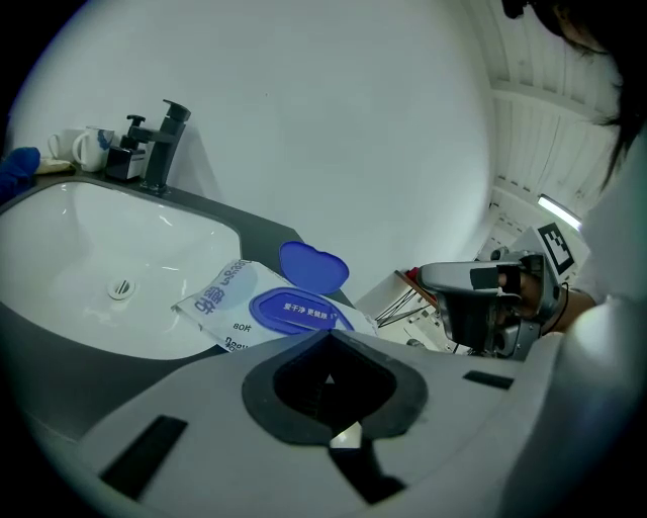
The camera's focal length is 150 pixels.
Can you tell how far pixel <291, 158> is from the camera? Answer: 376 mm
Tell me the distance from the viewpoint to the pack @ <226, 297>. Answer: 121 mm
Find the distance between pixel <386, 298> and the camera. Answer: 1348 mm
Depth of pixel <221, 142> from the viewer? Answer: 272 mm
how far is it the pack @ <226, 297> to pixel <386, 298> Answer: 1441 mm
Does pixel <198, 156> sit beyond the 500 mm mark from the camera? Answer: No
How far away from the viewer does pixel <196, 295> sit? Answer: 106 mm
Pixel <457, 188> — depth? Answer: 938 mm
